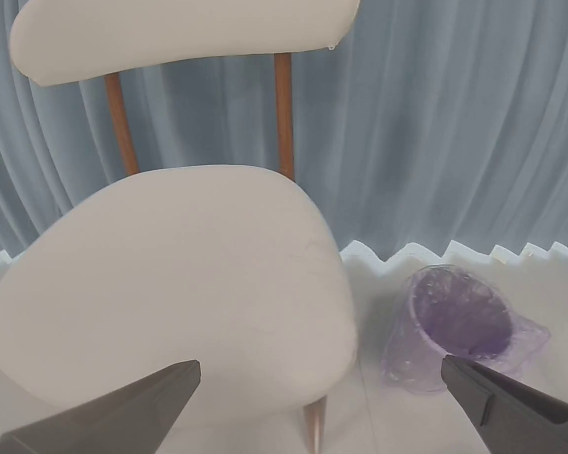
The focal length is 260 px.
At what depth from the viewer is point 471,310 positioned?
0.451 meters

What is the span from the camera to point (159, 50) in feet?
1.068

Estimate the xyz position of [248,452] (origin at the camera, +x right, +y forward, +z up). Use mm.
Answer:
(-85, 417, -456)

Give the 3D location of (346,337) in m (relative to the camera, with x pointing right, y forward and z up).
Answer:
(0.046, 0.180, -0.083)

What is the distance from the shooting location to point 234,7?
276mm

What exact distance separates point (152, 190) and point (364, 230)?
0.655 m

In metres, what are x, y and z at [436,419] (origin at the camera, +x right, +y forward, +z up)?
(0.332, 0.427, -0.436)

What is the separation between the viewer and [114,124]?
0.413 metres

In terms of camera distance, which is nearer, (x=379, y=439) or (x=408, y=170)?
(x=379, y=439)

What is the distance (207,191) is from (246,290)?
0.637ft

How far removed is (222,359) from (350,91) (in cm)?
53.7

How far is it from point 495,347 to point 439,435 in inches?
9.75

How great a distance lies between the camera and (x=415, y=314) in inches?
16.12

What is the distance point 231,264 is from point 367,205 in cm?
62.5

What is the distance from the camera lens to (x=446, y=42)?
402 millimetres

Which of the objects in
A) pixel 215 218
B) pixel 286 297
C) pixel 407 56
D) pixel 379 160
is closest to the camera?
pixel 286 297

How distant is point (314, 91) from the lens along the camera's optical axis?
557mm

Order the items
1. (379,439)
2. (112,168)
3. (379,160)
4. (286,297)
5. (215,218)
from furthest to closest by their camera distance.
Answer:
(379,160) → (112,168) → (379,439) → (215,218) → (286,297)

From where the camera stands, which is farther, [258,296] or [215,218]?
[215,218]

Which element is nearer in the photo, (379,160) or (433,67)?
(433,67)

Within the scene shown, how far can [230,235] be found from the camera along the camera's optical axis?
0.276 m

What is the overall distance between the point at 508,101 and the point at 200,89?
0.741m

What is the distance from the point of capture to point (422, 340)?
0.367m
